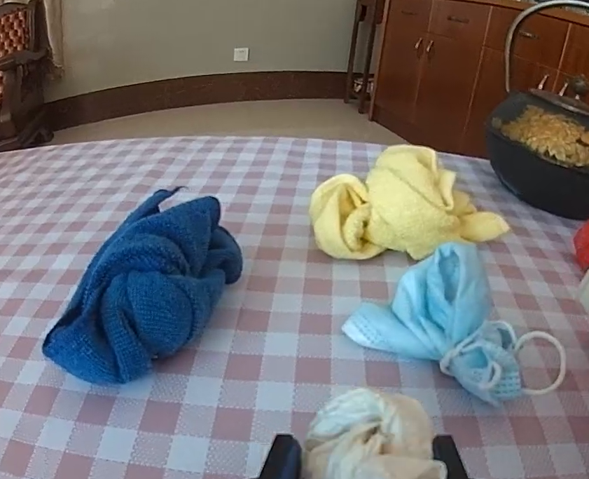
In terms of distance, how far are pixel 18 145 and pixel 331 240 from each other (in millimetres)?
1926

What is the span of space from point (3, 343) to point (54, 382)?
0.049 meters

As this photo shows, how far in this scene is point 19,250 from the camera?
0.838 ft

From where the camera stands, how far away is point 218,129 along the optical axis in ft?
6.729

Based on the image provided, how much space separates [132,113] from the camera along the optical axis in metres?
2.369

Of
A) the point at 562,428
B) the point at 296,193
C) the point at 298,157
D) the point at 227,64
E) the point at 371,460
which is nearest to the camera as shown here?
the point at 371,460

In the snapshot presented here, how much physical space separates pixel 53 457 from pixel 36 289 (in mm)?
120

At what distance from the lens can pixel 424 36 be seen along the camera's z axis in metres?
1.718

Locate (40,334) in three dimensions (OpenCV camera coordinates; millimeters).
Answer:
(-129, 39, 185)

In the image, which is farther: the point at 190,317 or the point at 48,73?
the point at 48,73

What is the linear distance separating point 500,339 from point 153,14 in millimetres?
2549

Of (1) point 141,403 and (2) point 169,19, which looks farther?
(2) point 169,19

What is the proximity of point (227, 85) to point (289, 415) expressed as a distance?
2.551 m

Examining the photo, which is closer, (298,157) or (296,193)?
(296,193)

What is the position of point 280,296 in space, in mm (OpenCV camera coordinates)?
(-7, 28, 210)

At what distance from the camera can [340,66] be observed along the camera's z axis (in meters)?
2.597

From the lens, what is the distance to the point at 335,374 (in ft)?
0.544

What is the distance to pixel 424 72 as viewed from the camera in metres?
1.771

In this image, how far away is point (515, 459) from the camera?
0.414ft

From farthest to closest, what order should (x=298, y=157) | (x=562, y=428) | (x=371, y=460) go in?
1. (x=298, y=157)
2. (x=562, y=428)
3. (x=371, y=460)

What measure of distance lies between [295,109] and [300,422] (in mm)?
2409

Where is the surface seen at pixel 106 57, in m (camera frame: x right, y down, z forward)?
(-1.095, -1.089, 2.153)

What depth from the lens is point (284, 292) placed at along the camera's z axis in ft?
0.698
